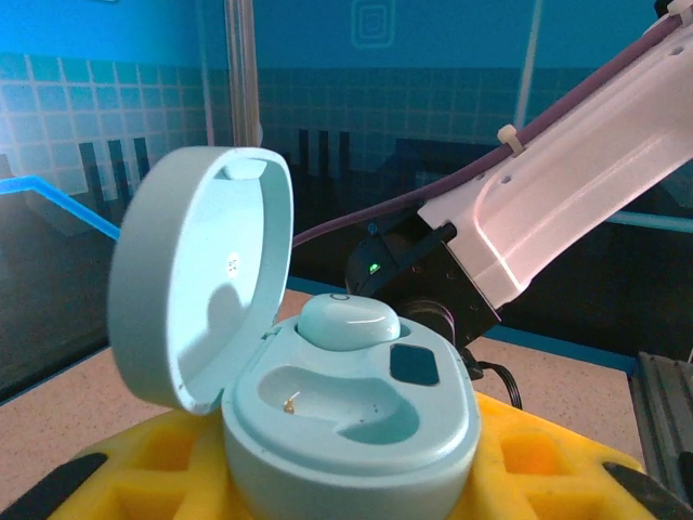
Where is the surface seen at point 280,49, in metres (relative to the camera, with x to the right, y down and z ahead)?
(-0.118, -0.378, 0.755)

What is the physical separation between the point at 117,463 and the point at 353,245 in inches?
29.85

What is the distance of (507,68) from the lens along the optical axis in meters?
0.61

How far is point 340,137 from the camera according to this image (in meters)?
0.76

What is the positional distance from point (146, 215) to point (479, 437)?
0.203ft

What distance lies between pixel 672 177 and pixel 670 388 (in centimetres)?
28.2

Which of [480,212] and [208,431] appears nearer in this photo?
[208,431]

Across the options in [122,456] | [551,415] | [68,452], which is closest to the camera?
[122,456]

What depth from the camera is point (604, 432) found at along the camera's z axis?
1.594ft

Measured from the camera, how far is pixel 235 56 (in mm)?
768

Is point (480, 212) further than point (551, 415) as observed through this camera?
No

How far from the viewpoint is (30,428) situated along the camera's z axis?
480 mm

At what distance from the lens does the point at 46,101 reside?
523 millimetres

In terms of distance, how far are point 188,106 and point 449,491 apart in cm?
77.8

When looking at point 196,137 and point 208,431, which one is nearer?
point 208,431

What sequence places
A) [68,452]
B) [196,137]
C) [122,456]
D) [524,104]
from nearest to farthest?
[122,456]
[68,452]
[524,104]
[196,137]

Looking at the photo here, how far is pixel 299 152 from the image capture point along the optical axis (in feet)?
2.65

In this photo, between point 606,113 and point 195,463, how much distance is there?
8.48 inches

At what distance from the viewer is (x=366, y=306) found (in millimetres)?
90

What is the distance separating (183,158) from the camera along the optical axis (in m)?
0.07

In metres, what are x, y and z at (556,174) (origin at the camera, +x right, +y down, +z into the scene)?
(0.099, -0.040, 0.198)

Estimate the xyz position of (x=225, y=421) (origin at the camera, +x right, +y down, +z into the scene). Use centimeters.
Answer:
(-1.9, 2.5, 6.5)

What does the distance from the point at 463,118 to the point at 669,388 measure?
0.47 m
